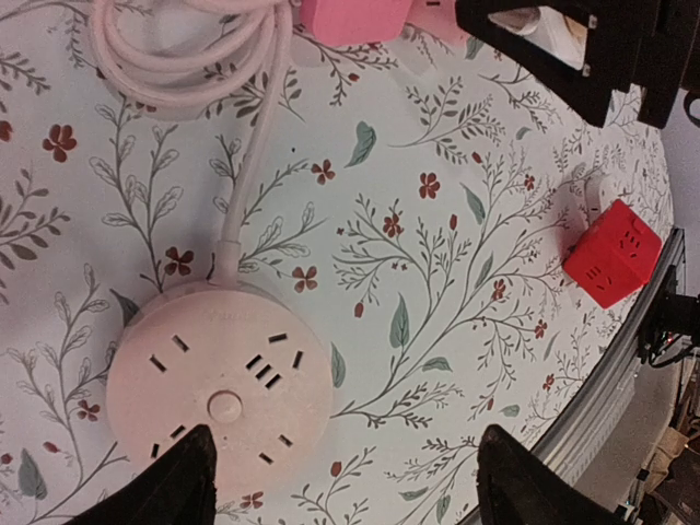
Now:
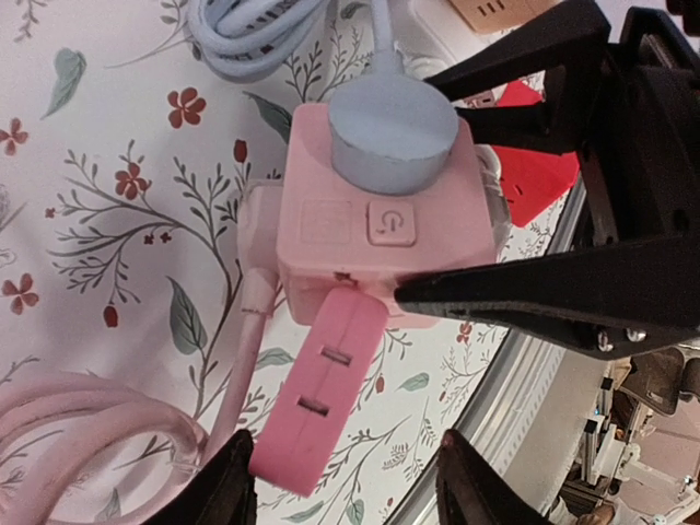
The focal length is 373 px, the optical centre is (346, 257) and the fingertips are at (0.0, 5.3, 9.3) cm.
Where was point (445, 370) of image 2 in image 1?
[530, 408]
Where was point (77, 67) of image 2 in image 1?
[370, 138]
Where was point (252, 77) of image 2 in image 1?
[466, 174]
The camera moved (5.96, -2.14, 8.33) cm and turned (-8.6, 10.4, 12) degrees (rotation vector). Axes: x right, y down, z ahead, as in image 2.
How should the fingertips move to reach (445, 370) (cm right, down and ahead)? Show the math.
Match in image 1: (530, 408)
Lens distortion: too large to triangulate
Estimated depth ~ 24.8 cm
Right of the camera ~ 7.0 cm
Down from the camera ~ 7.9 cm
From the fingertips = (right, down, depth) - fingertips = (7.0, 7.9, 24.8) - (0.0, 5.3, 9.3) = (7.0, 2.6, 15.5) cm
Between the fingers? no
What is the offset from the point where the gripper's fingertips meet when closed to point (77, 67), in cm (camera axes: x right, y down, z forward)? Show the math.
Match in image 1: (370, 138)
Lens distortion: too large to triangulate
Estimated depth ~ 9.9 cm
Right of the camera ~ -9.8 cm
Down from the camera ~ -6.9 cm
From the fingertips = (right, down, depth) - fingertips = (-9.8, -6.9, 9.9) - (0.0, 5.3, 9.3) = (-9.8, -12.2, 0.6) cm
Between the fingers? no
